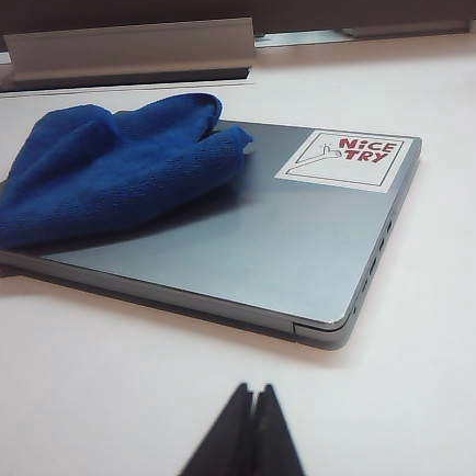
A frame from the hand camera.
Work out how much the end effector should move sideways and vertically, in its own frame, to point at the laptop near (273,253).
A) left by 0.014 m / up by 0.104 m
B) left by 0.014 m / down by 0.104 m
B
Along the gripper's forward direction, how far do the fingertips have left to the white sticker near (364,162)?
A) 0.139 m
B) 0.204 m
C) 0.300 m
C
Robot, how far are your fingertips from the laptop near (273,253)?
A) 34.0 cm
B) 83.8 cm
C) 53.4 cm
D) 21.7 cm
D
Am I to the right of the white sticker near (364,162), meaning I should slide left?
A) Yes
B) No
B
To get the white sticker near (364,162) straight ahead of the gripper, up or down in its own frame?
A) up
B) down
B
